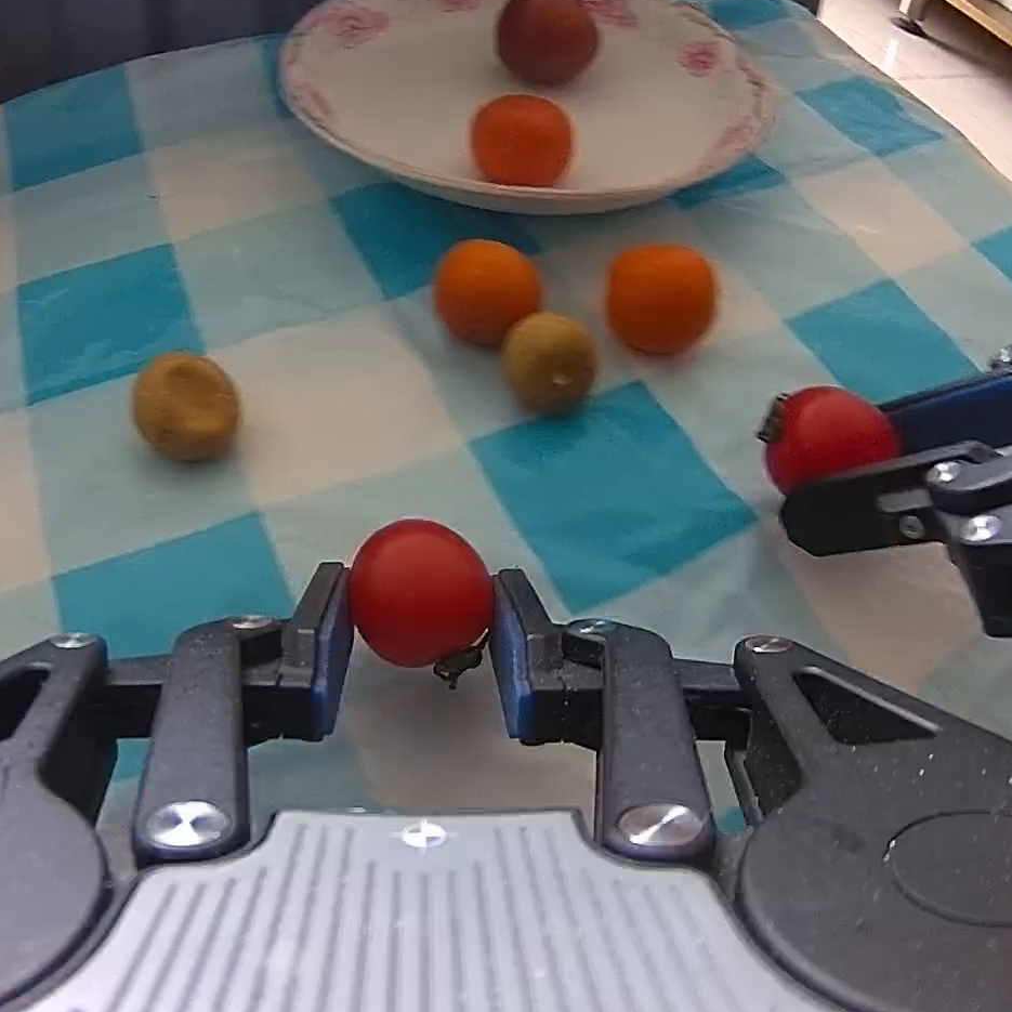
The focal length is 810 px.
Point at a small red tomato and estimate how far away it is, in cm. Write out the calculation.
Position in the image: (421, 591)
Edge pixels: (398, 667), (443, 526)
Size in pixels = sqrt((443 - 398)^2 + (667 - 526)^2) = 148 px
Physical size ≈ 2.7 cm
Depth = focal length * physical size / size in pixels = 810 * 2.7 / 148 = 14.8 cm
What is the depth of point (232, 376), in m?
0.223
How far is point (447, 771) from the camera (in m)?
0.154
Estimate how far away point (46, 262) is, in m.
0.253
